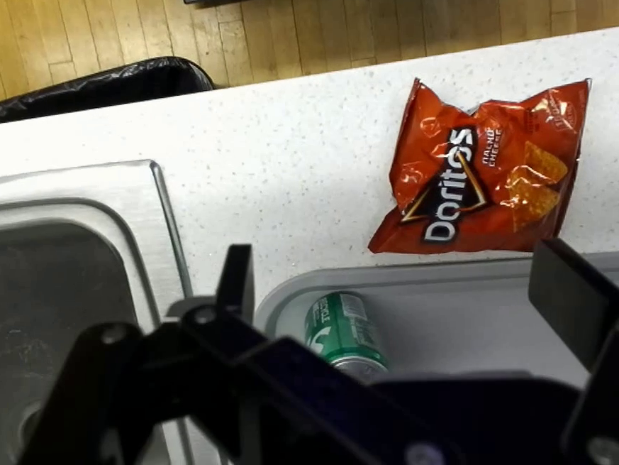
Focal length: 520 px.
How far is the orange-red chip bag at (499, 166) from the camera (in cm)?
35.6
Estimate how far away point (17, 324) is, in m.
0.450
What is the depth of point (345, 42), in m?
1.158
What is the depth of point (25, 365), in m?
0.464
